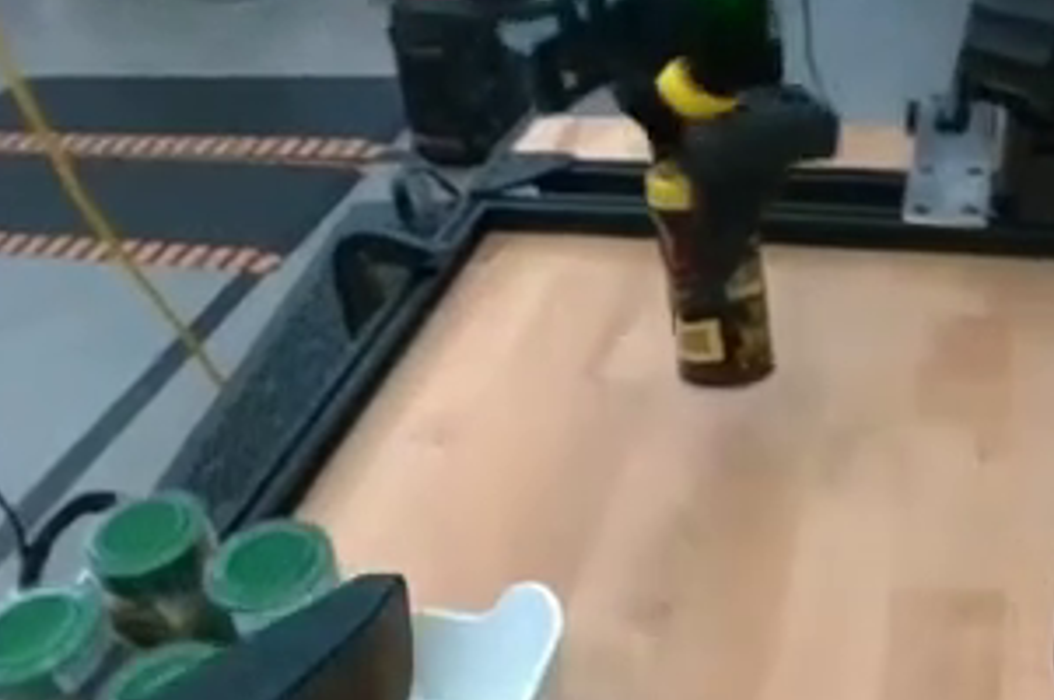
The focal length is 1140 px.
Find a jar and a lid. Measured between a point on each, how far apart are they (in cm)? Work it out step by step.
Jar: at (155, 537), depth ~ 40.7 cm
Lid: at (33, 642), depth ~ 37.4 cm
Gap in the image plane ~ 4.2 cm
Depth gap = 40.7 - 37.4 = 3.3 cm
Distance = sqrt(gap in the image plane**2 + depth gap**2) = sqrt(4.2**2 + 3.3**2) = 5.3 cm
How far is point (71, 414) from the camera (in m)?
2.196
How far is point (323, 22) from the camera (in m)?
3.805
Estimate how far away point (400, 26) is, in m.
2.551
